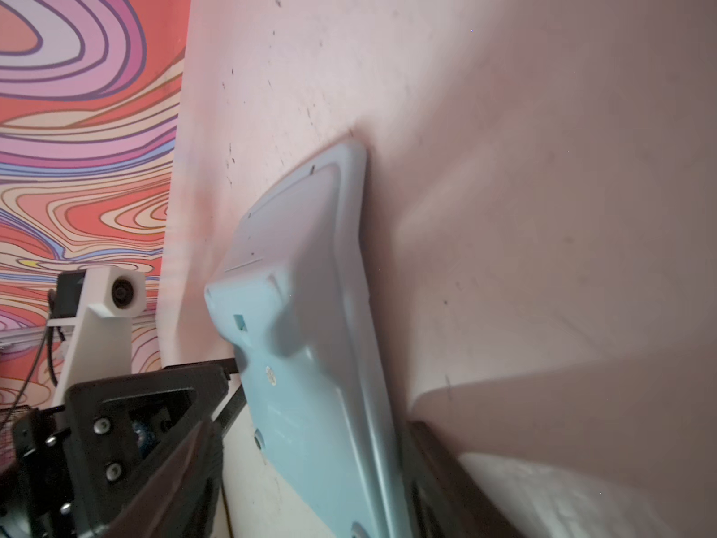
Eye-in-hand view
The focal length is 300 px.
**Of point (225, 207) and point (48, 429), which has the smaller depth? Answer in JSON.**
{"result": "point (48, 429)"}

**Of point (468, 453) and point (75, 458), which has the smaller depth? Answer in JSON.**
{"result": "point (468, 453)"}

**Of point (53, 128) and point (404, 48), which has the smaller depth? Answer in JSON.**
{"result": "point (404, 48)"}

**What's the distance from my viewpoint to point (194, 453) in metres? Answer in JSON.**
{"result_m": 0.07}

